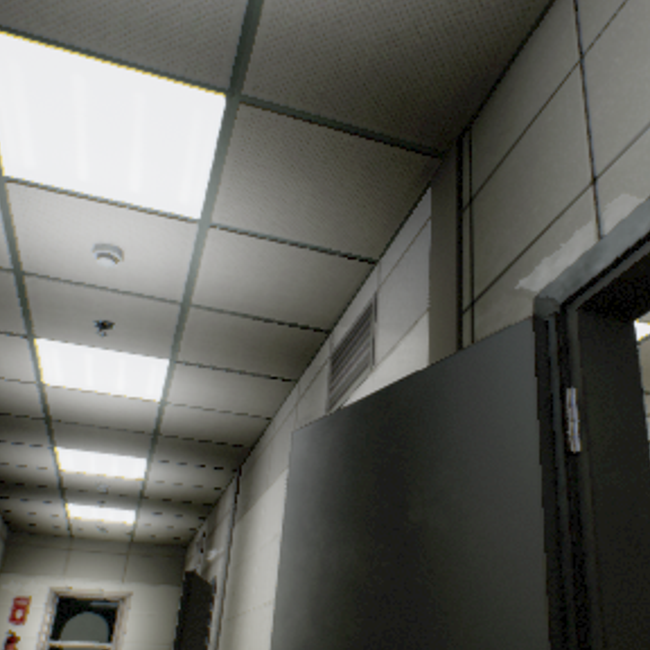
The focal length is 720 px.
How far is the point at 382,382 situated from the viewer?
3712mm

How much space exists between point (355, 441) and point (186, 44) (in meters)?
1.67

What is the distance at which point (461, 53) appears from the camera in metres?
2.79

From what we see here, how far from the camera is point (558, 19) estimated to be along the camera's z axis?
98.1 inches

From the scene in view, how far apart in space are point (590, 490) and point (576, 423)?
7.4 inches

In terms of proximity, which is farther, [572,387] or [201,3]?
[201,3]

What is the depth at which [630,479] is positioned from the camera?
5.97 feet

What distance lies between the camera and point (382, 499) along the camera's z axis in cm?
242

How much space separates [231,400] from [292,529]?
361cm

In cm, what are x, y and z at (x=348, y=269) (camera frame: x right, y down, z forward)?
(16, -32, 430)

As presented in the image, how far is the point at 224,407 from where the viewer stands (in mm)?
6625

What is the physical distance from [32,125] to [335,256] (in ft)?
5.37

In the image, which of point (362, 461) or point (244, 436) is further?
point (244, 436)

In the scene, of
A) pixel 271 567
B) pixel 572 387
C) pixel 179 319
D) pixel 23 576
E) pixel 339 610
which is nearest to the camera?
pixel 572 387

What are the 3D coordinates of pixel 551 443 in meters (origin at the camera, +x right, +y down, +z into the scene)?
(0.62, 0.32, 1.90)

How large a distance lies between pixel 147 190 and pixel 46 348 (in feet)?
7.96

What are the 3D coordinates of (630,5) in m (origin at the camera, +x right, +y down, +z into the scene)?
(0.89, -0.93, 2.04)

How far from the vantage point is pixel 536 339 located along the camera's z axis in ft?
6.60

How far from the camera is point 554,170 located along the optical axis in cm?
231

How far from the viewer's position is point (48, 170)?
372 centimetres

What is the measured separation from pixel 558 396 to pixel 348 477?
98cm

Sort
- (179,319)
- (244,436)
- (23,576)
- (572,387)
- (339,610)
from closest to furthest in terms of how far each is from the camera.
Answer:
(572,387)
(339,610)
(179,319)
(244,436)
(23,576)

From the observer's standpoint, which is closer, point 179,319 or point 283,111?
point 283,111
